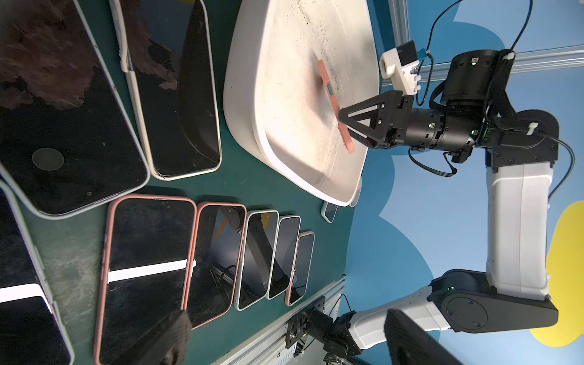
Quick one: is the top phone @ x=161, y=28 leftward of the tool tip? Answer yes or no.
Answer: yes
Please estimate how far the top phone @ x=161, y=28 lies ahead of the gripper tips along its pointing axis. Answer in a sentence.
Answer: Counting only the direction the gripper points, the top phone @ x=161, y=28 is ahead of the jaw tips by 0.148 m.
